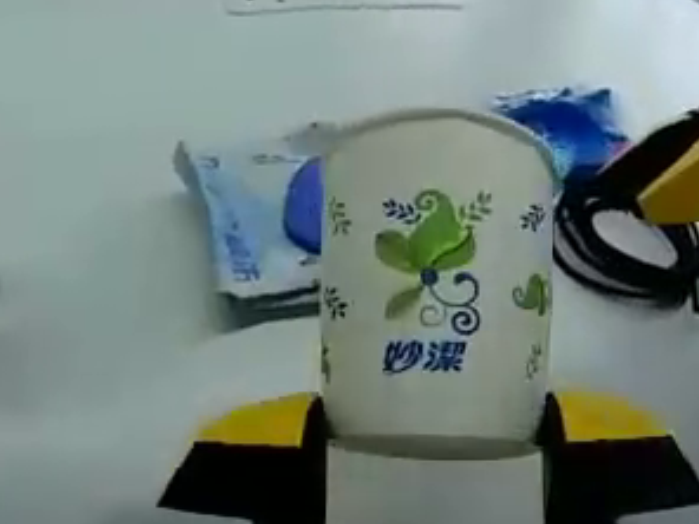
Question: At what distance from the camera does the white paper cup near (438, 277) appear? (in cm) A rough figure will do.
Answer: Close to 10 cm.

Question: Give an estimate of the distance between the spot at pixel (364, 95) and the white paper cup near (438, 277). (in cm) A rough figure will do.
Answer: Just about 31 cm.

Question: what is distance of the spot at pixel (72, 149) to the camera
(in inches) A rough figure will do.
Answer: Roughly 12 in from the viewpoint.

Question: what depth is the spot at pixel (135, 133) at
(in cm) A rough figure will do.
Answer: Close to 31 cm.

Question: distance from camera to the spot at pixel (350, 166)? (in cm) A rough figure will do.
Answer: Roughly 11 cm from the viewpoint.

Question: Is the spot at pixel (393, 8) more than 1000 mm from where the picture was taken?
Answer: no

